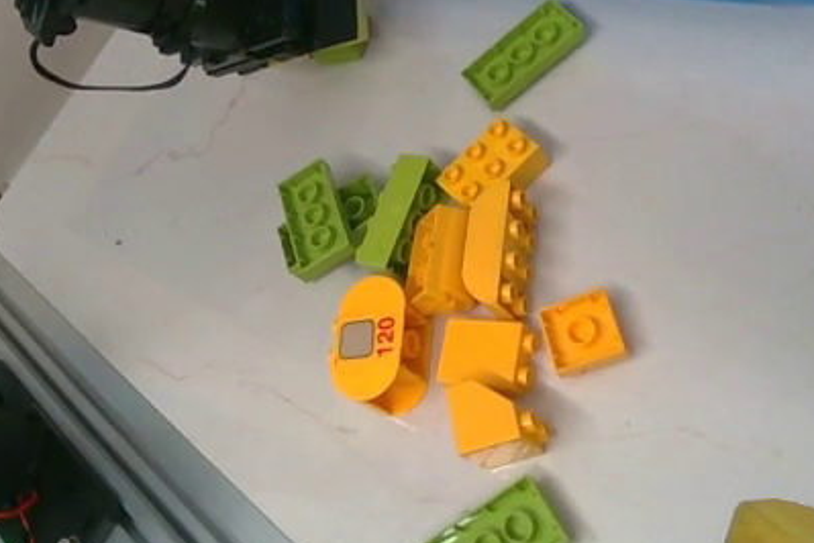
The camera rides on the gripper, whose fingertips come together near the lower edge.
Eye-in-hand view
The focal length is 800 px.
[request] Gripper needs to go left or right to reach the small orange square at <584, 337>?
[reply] right
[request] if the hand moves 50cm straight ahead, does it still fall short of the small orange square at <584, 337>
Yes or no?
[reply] no
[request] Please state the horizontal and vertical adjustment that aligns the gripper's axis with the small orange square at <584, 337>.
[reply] 10.3cm to the right; 12.4cm down
